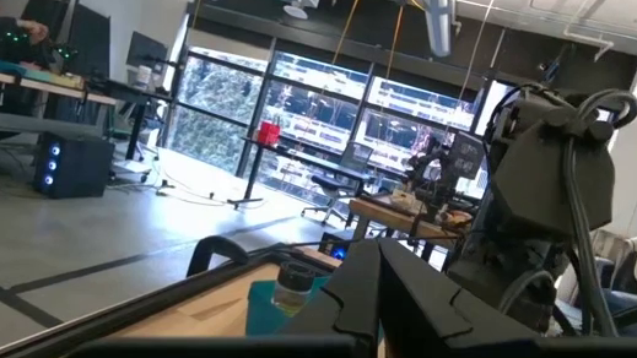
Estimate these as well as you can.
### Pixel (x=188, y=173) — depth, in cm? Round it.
508

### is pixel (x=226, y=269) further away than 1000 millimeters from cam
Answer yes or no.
No

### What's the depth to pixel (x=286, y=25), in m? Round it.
5.08

